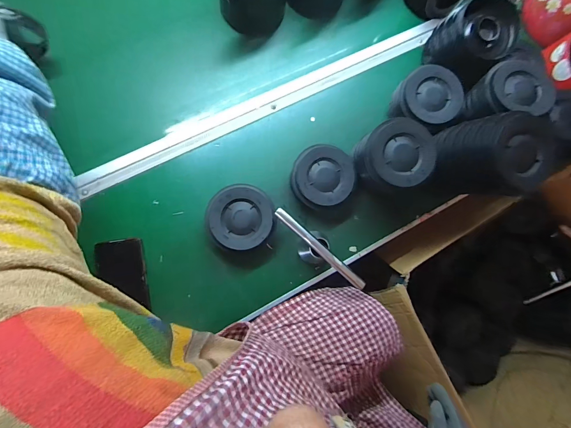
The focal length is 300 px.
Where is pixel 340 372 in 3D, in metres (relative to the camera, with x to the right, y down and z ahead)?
(0.088, 0.256, 0.482)

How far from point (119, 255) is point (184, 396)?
1.236ft

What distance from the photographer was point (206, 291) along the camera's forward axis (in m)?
0.553

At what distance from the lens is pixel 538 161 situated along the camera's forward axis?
0.450 meters

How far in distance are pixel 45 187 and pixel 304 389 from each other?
1.135ft

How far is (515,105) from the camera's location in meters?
0.502

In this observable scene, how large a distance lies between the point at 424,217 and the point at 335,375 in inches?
13.96

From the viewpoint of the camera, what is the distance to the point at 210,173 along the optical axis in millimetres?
566

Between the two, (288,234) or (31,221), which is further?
(288,234)

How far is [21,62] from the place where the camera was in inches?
12.98

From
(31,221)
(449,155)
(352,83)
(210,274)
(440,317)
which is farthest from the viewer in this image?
(440,317)

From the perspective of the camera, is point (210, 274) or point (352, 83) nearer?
point (210, 274)

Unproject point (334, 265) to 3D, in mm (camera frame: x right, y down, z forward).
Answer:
(86, 89, 523)

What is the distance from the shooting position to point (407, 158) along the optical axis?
0.498m

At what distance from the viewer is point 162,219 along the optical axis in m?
0.546

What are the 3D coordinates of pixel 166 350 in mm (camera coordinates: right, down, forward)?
(-100, 115, 251)

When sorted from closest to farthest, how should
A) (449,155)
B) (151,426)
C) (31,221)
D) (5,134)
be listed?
(151,426)
(31,221)
(5,134)
(449,155)

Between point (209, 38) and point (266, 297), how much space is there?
0.517 meters

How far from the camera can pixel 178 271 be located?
21.41 inches

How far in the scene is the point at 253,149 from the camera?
581 mm

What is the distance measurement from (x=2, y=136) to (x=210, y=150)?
328 mm

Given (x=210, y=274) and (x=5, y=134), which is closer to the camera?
(x=5, y=134)

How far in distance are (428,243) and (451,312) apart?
0.400 metres
